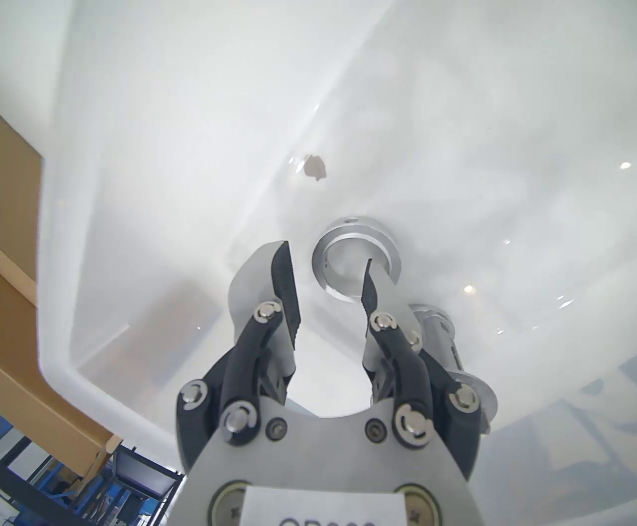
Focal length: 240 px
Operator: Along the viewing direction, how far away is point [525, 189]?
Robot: 9.9 centimeters
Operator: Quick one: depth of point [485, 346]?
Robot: 14.2 centimeters
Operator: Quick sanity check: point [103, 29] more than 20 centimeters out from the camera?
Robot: No
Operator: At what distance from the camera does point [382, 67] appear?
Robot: 9.0 centimeters
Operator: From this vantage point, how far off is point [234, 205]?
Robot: 13.0 centimeters
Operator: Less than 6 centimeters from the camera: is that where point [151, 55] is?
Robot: No
